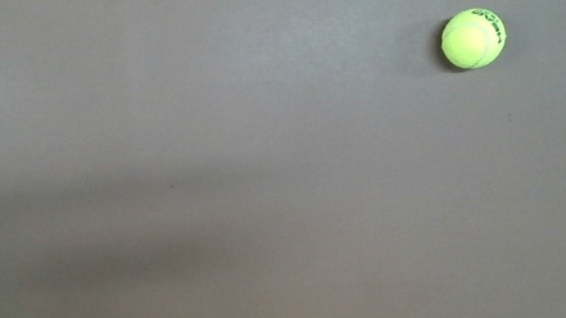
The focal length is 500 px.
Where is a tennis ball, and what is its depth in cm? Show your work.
Position in the image: (474, 37)
Opposite edges: (464, 12), (482, 65)
Apparent span = √((482 − 464)² + (65 − 12)²) = 56 px
True span ≈ 6.3 cm
Distance = focal length × true span ÷ apparent span = 500 × 6.3 ÷ 56 = 56.2 cm
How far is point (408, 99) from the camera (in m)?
0.614
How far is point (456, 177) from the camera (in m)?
0.630
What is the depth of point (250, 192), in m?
0.643
